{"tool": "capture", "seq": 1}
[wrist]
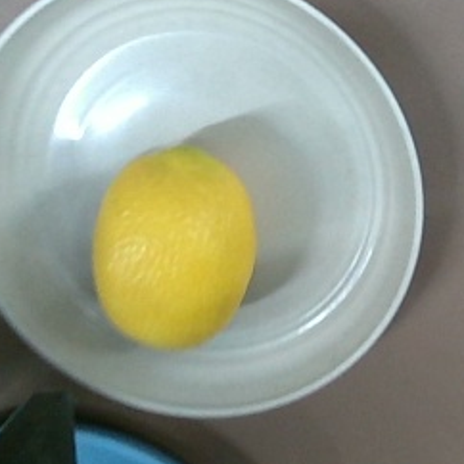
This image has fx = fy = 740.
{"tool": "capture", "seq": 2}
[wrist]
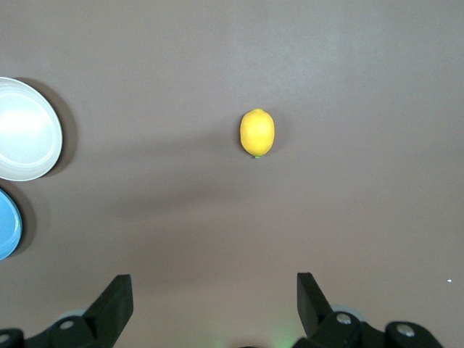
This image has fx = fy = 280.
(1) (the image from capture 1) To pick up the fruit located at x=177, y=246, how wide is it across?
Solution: Just about 6.1 cm.
